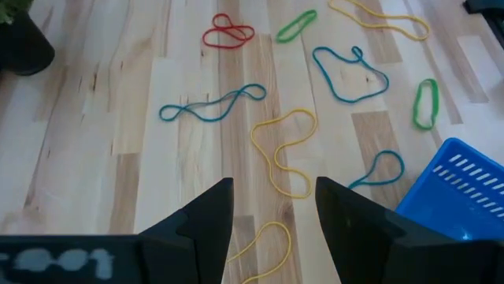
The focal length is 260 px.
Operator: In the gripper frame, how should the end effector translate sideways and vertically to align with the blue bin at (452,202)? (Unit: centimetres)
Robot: You'd move 20.1 centimetres to the right and 9.4 centimetres down.
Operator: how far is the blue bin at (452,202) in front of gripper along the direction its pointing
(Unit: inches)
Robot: 5.4 inches.
